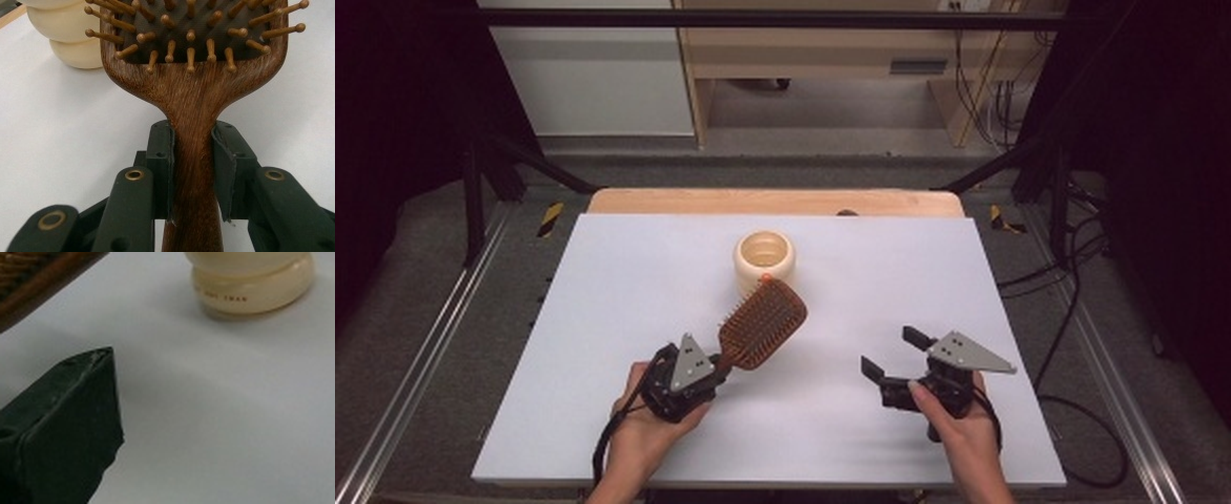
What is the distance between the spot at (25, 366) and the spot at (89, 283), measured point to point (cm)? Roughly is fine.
13 centimeters

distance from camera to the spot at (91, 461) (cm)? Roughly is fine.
9 centimeters

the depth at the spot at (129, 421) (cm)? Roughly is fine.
26 centimeters

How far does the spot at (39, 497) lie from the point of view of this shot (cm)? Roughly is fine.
7 centimeters

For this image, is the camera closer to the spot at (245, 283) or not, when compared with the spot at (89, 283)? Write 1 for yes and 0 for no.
1

